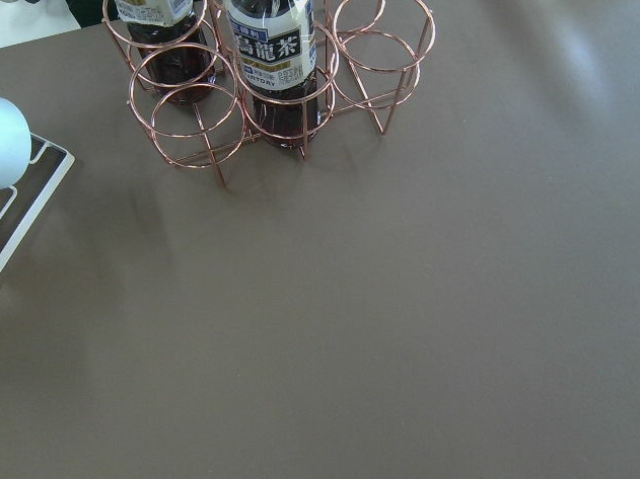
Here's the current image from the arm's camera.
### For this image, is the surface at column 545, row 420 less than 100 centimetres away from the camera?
yes

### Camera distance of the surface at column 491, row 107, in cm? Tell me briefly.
51.2 centimetres.

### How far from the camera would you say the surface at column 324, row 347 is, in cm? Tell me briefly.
It's 43.9 centimetres away.

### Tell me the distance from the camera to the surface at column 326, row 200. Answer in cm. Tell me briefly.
That's 47.8 centimetres.

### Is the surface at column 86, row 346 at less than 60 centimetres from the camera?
yes

